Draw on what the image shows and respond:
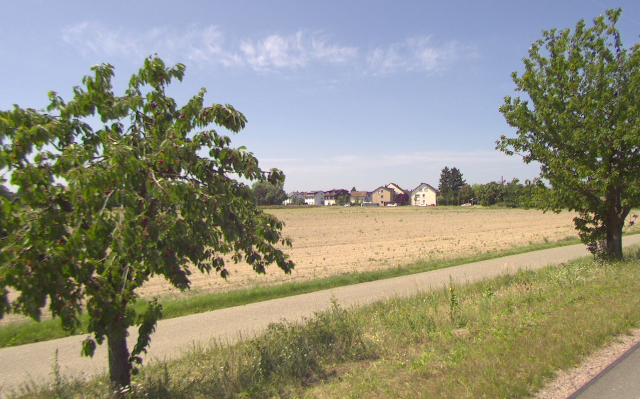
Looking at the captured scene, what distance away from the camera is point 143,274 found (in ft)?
53.9

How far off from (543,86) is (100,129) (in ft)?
41.8

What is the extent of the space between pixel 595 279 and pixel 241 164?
8036mm

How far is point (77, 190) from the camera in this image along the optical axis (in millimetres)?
3837

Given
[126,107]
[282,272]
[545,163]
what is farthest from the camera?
[282,272]

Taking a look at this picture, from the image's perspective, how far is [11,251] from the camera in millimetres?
3823

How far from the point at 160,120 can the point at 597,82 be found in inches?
496

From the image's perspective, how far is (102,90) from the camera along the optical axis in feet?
17.0

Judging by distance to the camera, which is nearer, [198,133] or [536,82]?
[198,133]

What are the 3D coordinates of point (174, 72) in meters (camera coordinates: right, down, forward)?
(-1.38, -1.16, 4.23)

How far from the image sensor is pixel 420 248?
2469cm

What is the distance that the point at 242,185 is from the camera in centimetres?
509

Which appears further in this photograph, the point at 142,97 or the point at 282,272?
the point at 282,272

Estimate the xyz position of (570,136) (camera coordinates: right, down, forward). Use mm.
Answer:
(7580, -1848, 13679)

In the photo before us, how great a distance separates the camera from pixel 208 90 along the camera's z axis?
5.80 meters

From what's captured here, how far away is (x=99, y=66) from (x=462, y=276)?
14.0 metres

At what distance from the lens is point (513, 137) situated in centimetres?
1586

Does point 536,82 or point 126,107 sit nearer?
point 126,107

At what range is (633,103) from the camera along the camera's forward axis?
12074 millimetres

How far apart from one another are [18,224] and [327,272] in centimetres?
1346

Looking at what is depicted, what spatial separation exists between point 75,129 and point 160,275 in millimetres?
11556

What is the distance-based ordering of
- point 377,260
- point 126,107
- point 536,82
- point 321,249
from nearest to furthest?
point 126,107 < point 536,82 < point 377,260 < point 321,249

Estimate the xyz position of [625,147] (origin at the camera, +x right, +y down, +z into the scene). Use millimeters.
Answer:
(10231, -1673, 15110)
